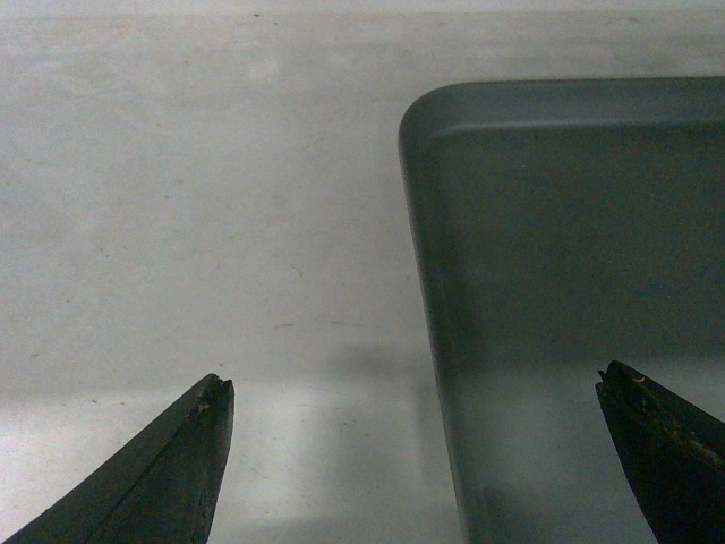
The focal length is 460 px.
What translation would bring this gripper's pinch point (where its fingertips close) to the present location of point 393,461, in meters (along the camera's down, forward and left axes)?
(0.026, 0.023, 0.003)

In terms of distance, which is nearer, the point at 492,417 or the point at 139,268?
the point at 492,417

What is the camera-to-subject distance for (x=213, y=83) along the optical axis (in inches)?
8.31

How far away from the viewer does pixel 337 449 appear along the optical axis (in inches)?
5.20

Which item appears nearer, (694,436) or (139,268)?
(694,436)

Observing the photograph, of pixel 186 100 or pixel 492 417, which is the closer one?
pixel 492 417

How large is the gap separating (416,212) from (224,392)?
0.10 metres

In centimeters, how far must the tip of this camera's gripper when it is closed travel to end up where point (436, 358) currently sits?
3.2

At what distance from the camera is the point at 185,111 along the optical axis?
200 mm

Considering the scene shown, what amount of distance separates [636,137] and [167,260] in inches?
7.69

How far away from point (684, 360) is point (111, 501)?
0.15 metres

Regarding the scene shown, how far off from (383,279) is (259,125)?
0.09 m

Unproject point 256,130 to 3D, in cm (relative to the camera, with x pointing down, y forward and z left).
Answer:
(-6.4, 19.4, 4.9)

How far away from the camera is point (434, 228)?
0.526 ft

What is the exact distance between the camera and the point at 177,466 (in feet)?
0.26

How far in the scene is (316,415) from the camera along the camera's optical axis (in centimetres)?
13.5

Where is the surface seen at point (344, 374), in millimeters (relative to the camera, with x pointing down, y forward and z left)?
(29, 141, 8)

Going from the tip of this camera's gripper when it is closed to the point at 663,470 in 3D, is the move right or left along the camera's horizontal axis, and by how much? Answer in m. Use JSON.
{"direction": "right", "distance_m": 0.043}

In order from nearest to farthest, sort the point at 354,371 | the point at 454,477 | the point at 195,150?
the point at 454,477, the point at 354,371, the point at 195,150

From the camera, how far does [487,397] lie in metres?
0.13

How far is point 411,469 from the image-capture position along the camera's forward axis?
0.12m

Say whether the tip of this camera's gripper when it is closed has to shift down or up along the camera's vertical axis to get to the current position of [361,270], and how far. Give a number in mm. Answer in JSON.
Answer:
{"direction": "up", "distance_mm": 27}

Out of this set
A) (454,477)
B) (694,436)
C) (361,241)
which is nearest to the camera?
(694,436)

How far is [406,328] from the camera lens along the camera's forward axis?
0.14m

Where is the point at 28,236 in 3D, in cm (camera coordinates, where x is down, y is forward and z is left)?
(-1.6, 16.1, 12.1)

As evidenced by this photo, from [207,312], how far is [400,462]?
75 millimetres

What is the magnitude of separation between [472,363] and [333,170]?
0.314 ft
